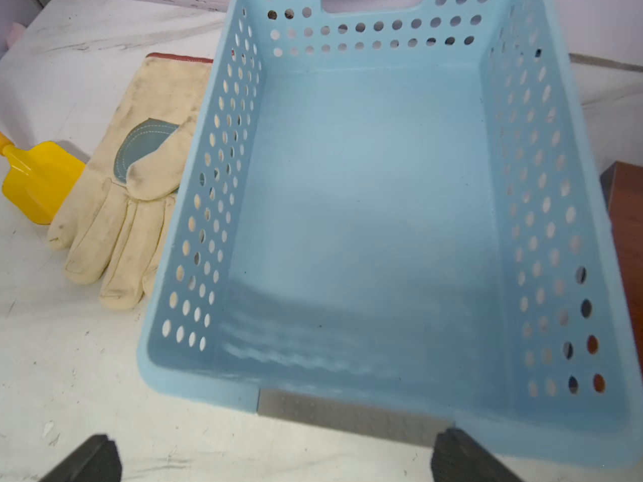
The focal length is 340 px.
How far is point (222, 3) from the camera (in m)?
0.401
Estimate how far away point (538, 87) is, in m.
0.202
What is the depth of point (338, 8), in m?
0.316
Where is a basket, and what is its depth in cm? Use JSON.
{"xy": [390, 260], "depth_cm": 24.8}
